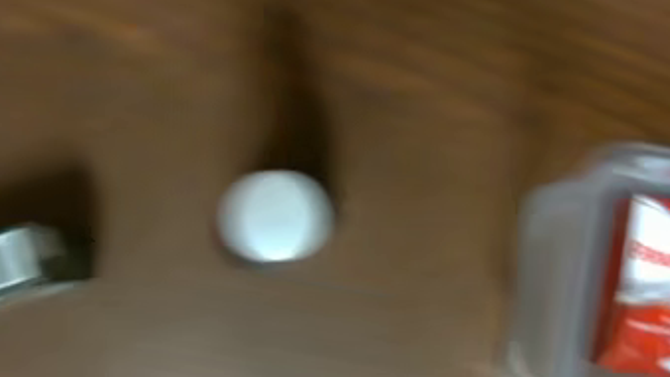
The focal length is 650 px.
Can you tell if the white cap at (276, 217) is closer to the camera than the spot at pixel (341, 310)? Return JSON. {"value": true}
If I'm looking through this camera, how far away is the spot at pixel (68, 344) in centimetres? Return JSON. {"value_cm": 31.3}
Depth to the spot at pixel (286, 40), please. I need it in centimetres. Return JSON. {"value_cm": 32.7}
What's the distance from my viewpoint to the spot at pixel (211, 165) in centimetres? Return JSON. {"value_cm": 32.1}
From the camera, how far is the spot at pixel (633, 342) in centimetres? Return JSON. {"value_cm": 29.6}
